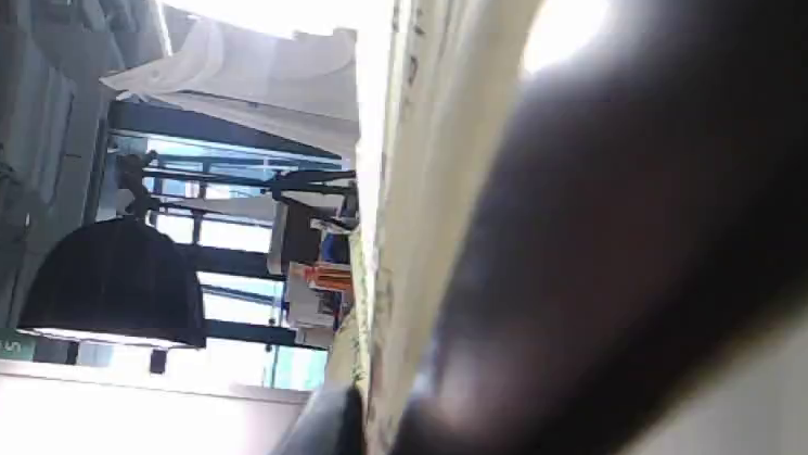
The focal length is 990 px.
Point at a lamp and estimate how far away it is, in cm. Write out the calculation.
Position in the image: (117, 288)
Edge pixels: (37, 271), (200, 285)
Size in pixels = √((200 − 37)² + (285 − 271)²) = 164 px
Physical size ≈ 56.9 cm
Distance = focal length × physical size / size in pixels = 990 × 56.9 / 164 = 343.5 cm
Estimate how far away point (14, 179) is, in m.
5.024
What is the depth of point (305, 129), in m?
3.027
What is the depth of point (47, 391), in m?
3.690
